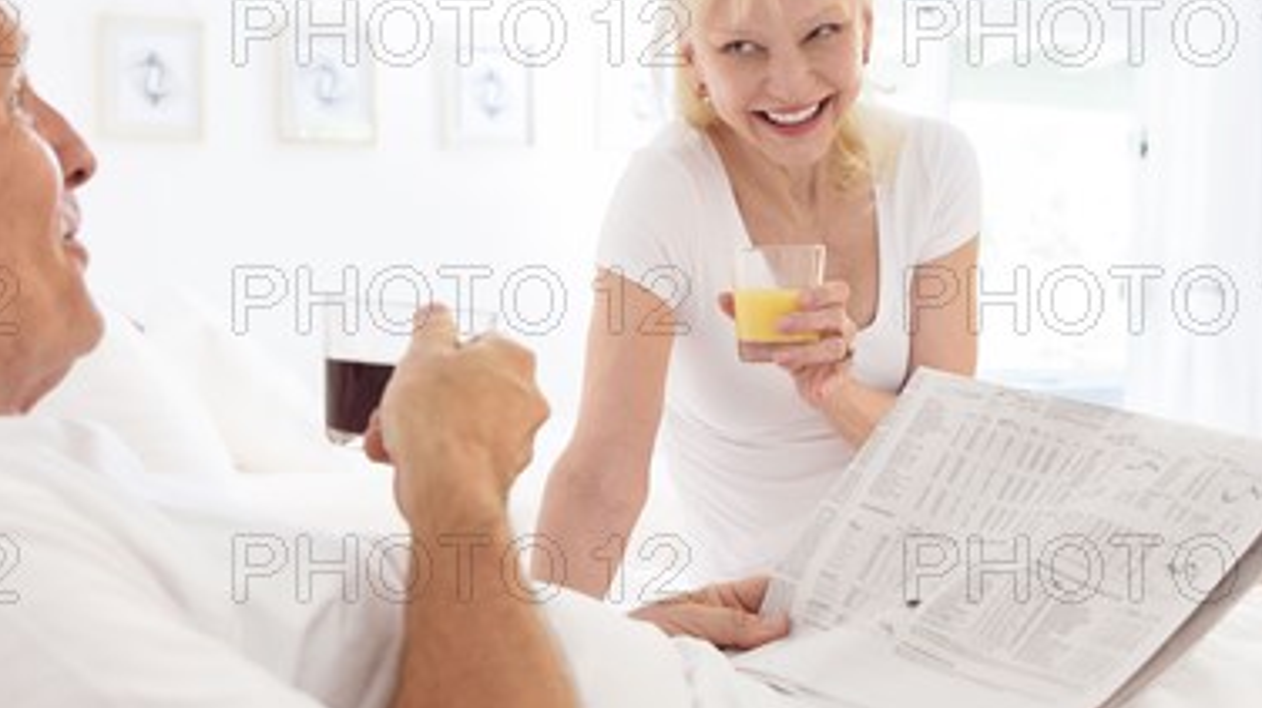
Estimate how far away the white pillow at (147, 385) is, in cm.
257.6
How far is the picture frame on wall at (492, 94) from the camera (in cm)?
491.0
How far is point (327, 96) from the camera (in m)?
4.688
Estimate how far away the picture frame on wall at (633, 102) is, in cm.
510.9
